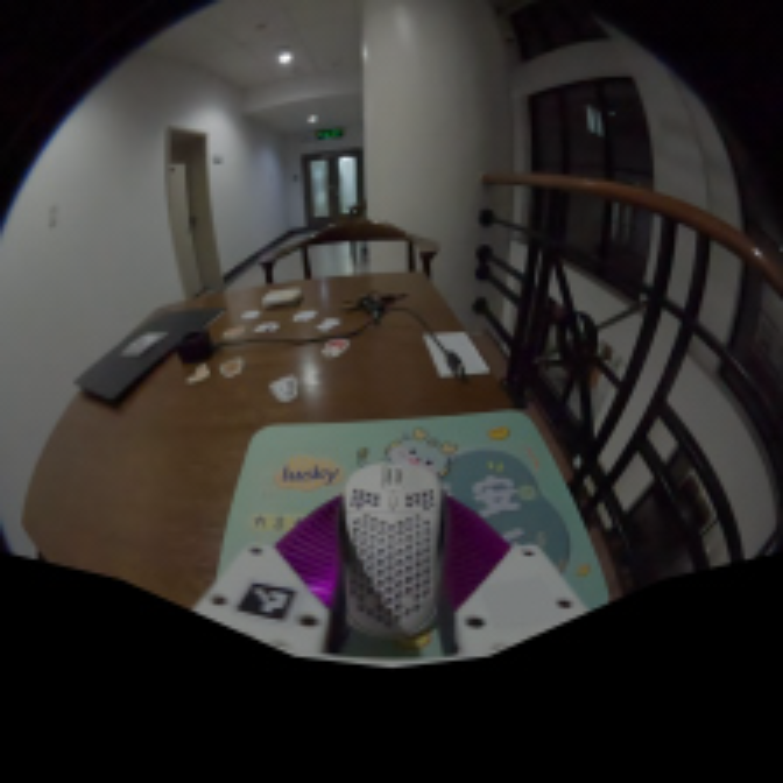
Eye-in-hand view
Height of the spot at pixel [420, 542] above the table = 2.1 inches
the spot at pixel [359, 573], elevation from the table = 1.9 inches
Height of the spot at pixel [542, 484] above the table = 0.0 inches
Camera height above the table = 7.6 inches
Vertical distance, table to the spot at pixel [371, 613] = 1.5 inches
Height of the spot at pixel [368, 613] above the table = 1.5 inches
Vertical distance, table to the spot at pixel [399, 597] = 1.7 inches
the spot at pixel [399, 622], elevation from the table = 1.4 inches
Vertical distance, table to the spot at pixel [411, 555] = 2.0 inches
